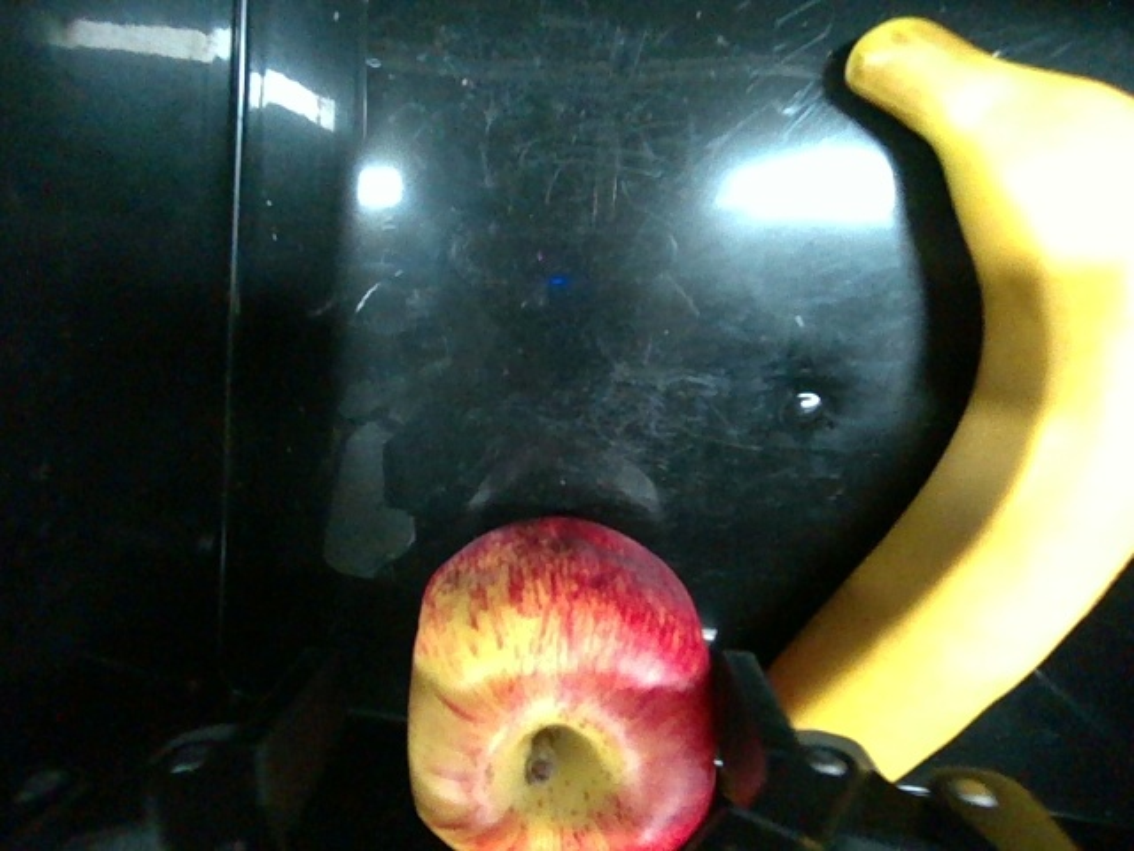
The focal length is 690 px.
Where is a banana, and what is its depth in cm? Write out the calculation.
Location: (993, 497)
Edge pixels: (934, 752), (1020, 66)
Apparent size = sqrt((1020 - 934)^2 + (752 - 66)^2) = 691 px
Physical size: about 15.1 cm
Distance = focal length * physical size / apparent size = 690 * 15.1 / 691 = 15.1 cm
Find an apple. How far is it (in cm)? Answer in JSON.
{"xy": [562, 683], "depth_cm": 12.3}
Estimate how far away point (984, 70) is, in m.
0.140
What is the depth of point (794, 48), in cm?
15.6
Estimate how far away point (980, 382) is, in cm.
16.3
